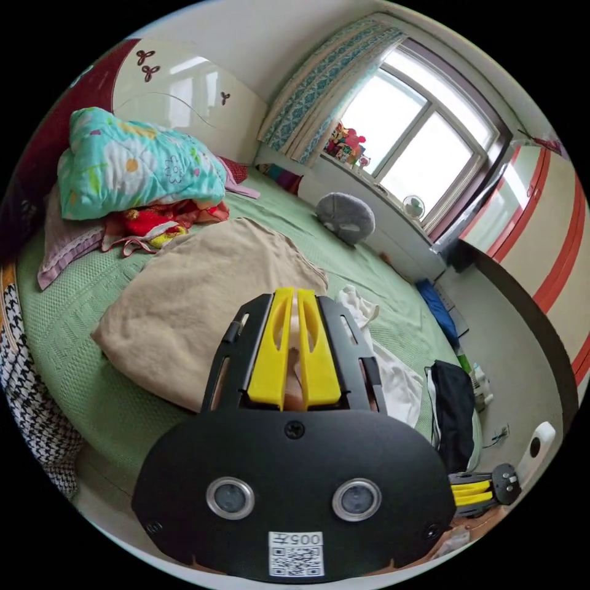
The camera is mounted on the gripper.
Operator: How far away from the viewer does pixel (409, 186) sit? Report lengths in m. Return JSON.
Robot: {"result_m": 1.562}
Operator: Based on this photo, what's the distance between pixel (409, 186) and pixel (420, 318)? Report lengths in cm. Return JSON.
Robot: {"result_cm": 162.8}
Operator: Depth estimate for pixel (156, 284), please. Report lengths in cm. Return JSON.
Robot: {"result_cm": 17.3}
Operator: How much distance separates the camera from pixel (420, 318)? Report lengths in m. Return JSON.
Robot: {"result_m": 1.109}
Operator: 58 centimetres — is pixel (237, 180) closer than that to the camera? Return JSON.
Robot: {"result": false}
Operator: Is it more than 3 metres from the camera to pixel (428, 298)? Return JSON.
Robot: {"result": false}
